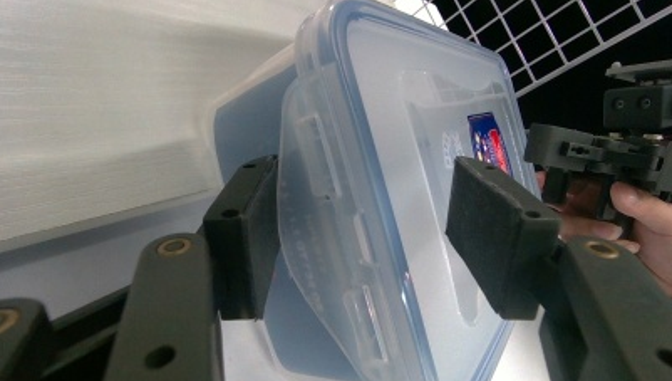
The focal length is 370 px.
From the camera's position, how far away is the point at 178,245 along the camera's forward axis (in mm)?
67

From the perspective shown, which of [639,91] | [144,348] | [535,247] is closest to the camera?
[144,348]

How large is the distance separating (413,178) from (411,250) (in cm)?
2.0

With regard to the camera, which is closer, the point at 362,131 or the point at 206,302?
the point at 206,302

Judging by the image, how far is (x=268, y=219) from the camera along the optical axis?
8.6 cm

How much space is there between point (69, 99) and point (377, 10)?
9.5cm

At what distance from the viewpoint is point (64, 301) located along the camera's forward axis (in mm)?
101

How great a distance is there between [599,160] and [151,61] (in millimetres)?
243

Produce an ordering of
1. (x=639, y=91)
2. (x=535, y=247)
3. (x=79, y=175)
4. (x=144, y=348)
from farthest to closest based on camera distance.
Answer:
(x=639, y=91) → (x=79, y=175) → (x=535, y=247) → (x=144, y=348)

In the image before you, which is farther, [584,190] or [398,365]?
[584,190]

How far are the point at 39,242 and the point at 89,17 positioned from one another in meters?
0.077

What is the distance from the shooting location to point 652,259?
0.259 metres

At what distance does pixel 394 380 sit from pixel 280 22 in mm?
190

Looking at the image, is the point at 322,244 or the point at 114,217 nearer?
the point at 322,244

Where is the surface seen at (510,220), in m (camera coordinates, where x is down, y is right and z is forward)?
(0.006, 0.034, 0.071)

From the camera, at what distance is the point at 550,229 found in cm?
6.6

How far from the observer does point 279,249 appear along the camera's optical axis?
9.6 centimetres

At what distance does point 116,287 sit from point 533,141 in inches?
8.63

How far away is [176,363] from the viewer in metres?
0.043

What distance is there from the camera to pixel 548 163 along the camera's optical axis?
0.213 metres

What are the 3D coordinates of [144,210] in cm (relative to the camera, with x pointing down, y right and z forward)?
(0.7, -6.4, 12.2)

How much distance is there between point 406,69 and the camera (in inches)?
4.30

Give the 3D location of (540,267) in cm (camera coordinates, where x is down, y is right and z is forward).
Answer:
(1.5, 3.9, 6.9)
